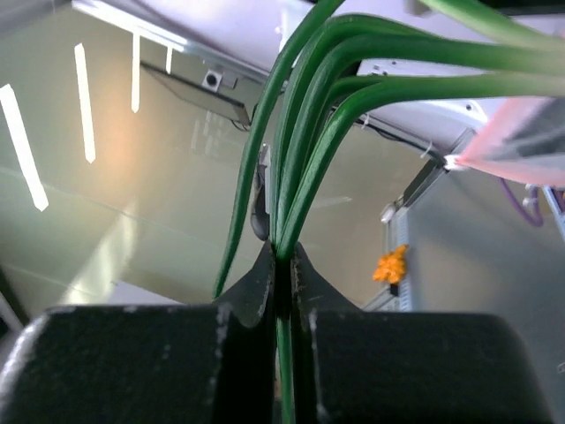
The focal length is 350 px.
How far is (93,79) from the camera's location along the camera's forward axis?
0.94 meters

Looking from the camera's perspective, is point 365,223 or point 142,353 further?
point 365,223

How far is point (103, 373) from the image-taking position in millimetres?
32

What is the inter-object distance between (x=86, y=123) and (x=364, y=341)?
114.7 cm

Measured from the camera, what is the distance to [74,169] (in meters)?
1.04

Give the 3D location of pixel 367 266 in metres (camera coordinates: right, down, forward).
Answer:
(0.277, 0.201, 1.113)

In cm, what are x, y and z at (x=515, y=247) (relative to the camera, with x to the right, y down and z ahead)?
(36.0, 6.8, 52.1)

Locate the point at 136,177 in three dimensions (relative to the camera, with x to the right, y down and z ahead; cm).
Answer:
(-44.6, -8.0, 104.9)

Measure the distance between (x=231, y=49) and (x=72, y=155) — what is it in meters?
0.59

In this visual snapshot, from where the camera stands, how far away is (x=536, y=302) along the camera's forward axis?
448 millimetres

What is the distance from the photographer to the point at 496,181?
2.050 feet

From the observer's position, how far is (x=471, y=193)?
68.6cm

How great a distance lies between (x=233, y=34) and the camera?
2.576 ft

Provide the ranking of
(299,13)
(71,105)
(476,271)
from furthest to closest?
(71,105), (476,271), (299,13)

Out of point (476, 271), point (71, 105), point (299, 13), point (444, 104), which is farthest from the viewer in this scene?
point (71, 105)

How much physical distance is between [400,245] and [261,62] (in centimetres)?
58.1

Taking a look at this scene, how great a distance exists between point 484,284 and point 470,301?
0.128 feet

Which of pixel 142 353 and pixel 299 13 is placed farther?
pixel 299 13

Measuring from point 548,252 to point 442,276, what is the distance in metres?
0.23

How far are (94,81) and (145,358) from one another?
1099 mm

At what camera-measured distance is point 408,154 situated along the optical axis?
963 mm

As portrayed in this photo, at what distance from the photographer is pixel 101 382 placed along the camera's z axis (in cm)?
3.2

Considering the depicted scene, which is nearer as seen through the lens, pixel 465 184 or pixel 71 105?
pixel 465 184
